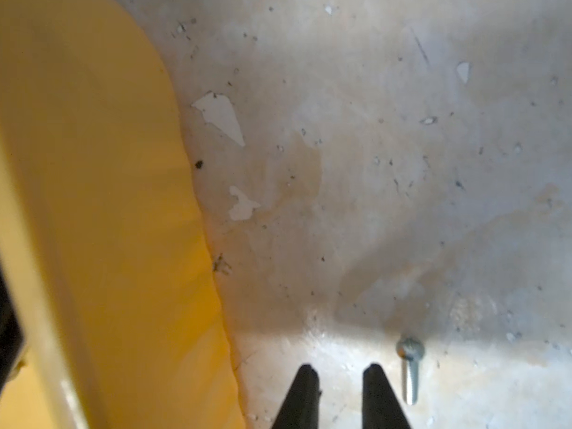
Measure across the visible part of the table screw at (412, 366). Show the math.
Real size ≈ 2.3 cm
Edges: (408, 337), (417, 399)
Apparent size = √((417 - 408)² + (399 - 337)²) = 63 px
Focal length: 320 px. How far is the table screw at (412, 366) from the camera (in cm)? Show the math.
Distance = focal length × real size / apparent size = 320 × 2.3 / 63 = 11.7 cm
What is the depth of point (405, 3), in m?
0.09
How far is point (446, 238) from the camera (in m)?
0.10
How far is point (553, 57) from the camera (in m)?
0.09
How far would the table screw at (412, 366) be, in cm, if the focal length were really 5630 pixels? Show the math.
Distance = focal length × real size / apparent size = 5630 × 2.3 / 63 = 205.5 cm
